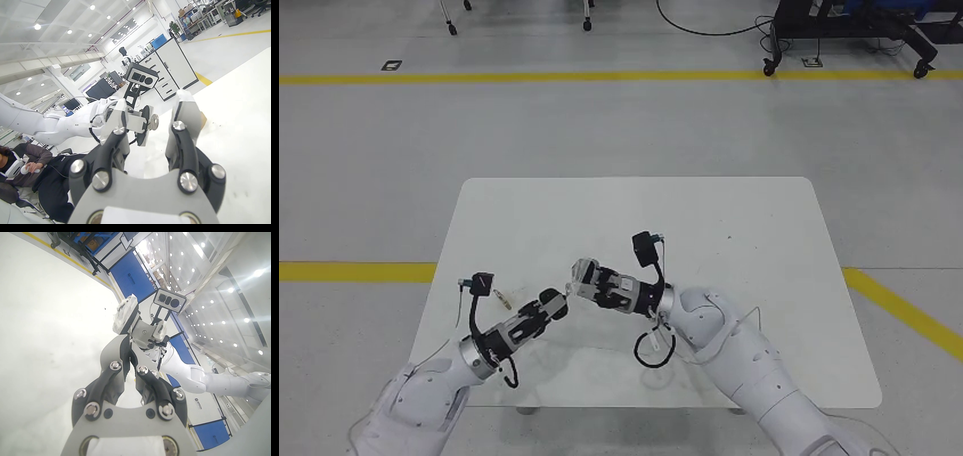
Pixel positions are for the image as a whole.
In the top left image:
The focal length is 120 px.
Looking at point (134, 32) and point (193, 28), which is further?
point (134, 32)

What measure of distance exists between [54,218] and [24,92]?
209.10 inches

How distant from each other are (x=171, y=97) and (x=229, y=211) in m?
2.214

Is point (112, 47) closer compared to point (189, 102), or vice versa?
point (189, 102)

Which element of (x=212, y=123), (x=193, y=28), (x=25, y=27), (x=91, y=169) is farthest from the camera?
(x=193, y=28)

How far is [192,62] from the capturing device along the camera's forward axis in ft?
9.439

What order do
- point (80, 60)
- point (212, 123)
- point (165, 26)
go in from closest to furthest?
point (212, 123), point (165, 26), point (80, 60)

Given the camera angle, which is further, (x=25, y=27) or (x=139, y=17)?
(x=139, y=17)

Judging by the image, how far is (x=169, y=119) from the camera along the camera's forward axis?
0.482m

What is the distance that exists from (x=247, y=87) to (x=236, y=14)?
13.586 feet

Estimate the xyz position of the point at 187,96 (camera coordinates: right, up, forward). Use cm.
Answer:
(4.3, 1.2, 9.3)

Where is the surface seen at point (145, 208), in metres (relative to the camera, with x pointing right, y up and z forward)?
(0.004, -0.041, 0.052)

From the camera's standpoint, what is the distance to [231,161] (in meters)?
0.224

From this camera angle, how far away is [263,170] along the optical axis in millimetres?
177

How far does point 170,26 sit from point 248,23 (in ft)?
10.470

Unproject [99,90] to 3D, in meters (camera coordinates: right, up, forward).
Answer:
(-1.306, 0.789, 4.378)

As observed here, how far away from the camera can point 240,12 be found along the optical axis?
248.8 cm

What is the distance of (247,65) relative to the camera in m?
0.377

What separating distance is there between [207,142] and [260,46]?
227.2cm

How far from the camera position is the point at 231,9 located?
267.5cm

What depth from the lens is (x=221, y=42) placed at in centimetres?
256.9

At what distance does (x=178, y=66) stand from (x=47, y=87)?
5364mm

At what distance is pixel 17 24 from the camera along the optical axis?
267.9 centimetres
